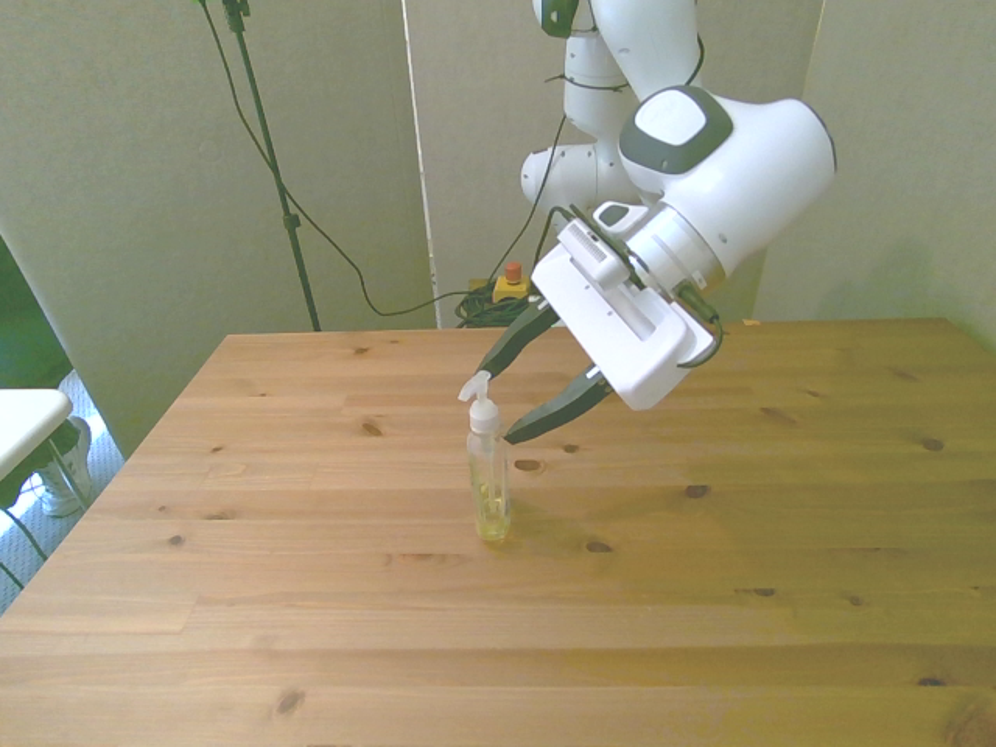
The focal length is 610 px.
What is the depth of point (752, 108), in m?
0.49
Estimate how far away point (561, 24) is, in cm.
79.8
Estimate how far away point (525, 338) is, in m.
0.57
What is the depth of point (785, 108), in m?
0.47
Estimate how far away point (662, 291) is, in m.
0.49
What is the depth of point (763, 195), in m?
0.46
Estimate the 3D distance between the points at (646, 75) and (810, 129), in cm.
25.9
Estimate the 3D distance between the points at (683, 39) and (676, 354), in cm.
38.9
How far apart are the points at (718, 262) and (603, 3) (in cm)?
34.0
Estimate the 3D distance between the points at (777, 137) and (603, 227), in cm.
15.1
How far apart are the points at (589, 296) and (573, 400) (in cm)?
9.5
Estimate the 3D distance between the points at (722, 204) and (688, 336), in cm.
11.0
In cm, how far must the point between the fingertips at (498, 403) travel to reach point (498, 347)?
5.7
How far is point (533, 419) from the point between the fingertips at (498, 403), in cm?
5.7
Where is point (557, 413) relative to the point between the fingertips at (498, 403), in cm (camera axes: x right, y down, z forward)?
4.9, 0.5, -4.8
